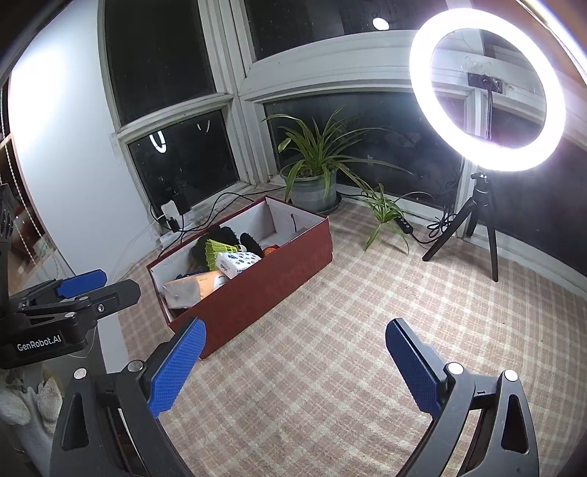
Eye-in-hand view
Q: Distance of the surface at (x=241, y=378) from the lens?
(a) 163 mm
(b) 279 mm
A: b
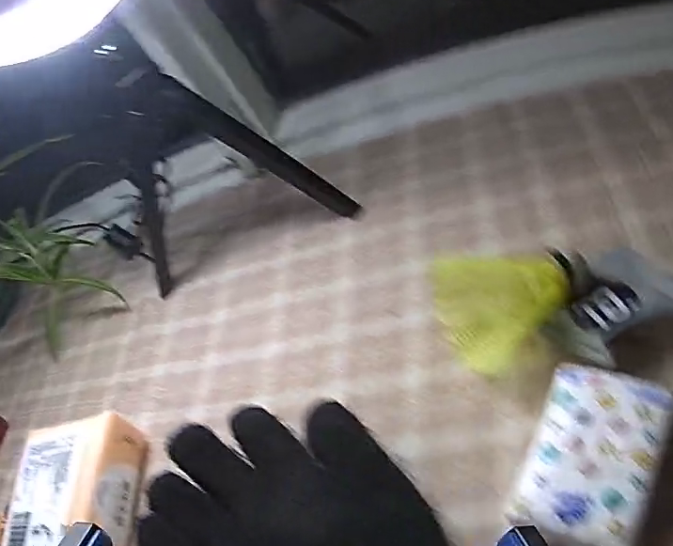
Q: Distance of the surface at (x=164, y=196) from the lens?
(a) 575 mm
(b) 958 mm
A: a
